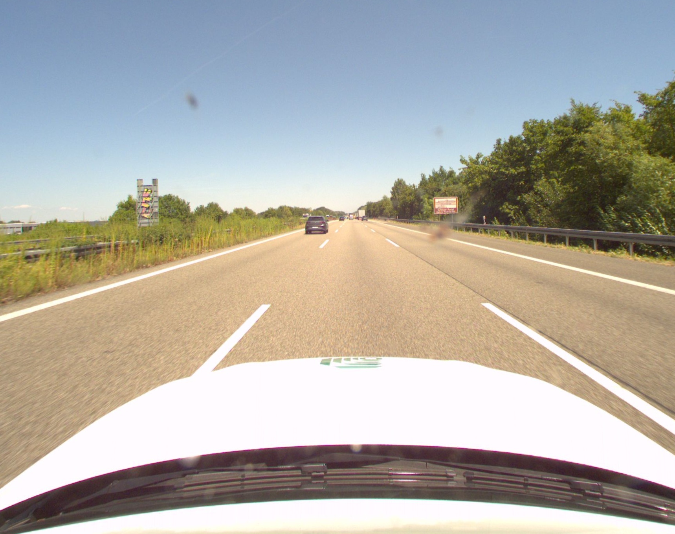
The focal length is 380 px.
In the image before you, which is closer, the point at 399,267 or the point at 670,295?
the point at 670,295

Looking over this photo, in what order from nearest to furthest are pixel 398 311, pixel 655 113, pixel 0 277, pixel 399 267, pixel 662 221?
1. pixel 398 311
2. pixel 0 277
3. pixel 399 267
4. pixel 662 221
5. pixel 655 113

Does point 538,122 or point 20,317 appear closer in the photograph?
point 20,317

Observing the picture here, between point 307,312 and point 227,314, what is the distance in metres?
1.22

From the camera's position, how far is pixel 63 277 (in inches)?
349

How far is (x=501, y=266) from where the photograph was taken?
10.9m

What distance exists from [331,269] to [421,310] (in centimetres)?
492

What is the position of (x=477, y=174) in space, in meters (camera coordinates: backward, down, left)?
(-34.26, -8.52, -13.06)

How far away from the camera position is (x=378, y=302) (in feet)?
22.1

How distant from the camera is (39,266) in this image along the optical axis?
8.86m

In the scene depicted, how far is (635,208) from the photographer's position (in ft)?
54.9

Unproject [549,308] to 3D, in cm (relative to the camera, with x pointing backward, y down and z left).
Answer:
(-609, 63, -335)

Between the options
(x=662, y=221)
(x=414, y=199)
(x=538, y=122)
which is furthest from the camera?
(x=414, y=199)

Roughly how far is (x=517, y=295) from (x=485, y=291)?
22.5 inches

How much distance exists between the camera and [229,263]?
1280cm

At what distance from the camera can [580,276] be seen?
355 inches

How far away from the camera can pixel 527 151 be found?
30045 millimetres

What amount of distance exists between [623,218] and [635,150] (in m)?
3.45

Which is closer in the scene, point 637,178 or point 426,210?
point 637,178

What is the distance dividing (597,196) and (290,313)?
1993cm

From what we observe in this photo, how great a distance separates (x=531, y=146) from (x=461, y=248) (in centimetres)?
1829

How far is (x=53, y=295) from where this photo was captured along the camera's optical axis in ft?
26.0

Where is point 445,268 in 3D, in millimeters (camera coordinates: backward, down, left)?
(-10524, 20, -2983)
